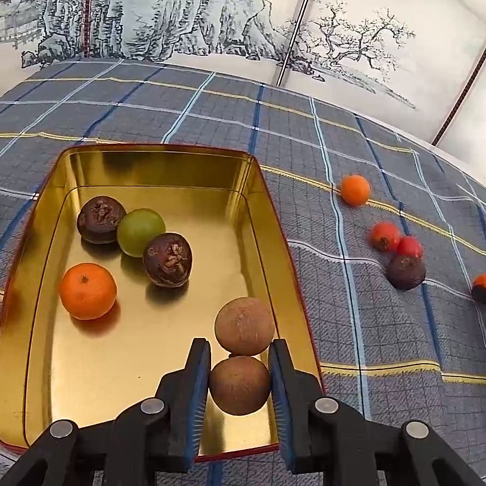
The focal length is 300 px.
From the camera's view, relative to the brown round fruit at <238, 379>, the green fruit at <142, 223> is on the left.
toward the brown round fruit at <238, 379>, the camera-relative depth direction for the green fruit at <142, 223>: closer
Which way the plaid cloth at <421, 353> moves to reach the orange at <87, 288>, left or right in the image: left.
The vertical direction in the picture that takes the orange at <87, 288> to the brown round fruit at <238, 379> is down.
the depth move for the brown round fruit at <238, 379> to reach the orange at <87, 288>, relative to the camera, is farther
